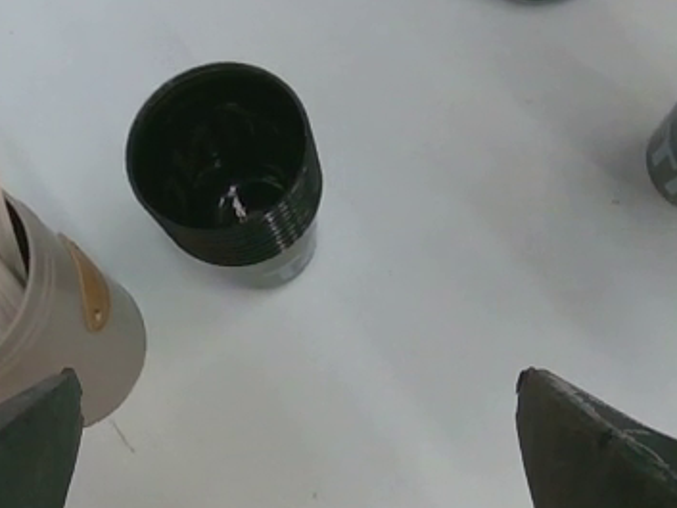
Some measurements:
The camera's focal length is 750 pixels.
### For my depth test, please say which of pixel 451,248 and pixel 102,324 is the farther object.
pixel 451,248

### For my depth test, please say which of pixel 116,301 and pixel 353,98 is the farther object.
pixel 353,98

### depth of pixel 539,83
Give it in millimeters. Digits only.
507

